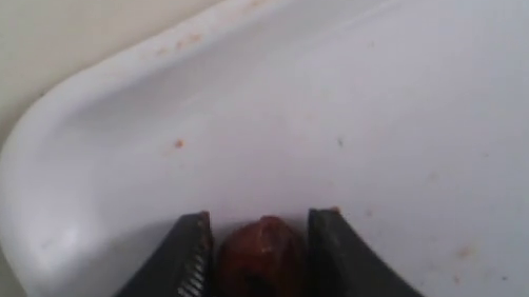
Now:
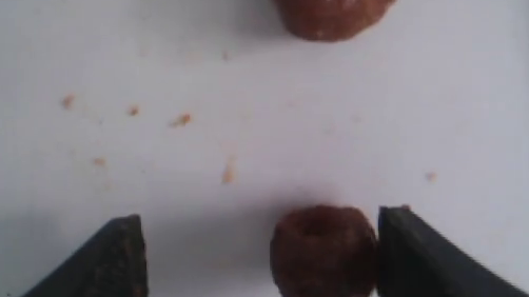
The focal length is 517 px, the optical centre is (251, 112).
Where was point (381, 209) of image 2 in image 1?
on the gripper
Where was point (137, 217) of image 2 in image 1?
on the gripper
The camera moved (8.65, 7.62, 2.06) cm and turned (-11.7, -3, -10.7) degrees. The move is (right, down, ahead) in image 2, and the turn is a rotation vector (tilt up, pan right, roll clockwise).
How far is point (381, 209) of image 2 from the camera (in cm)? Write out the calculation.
Match in image 1: it moves with the camera, so can't triangulate
Depth ≈ 11.7 cm
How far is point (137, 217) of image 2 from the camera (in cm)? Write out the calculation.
Match in image 1: it moves with the camera, so can't triangulate
Depth ≈ 11.7 cm
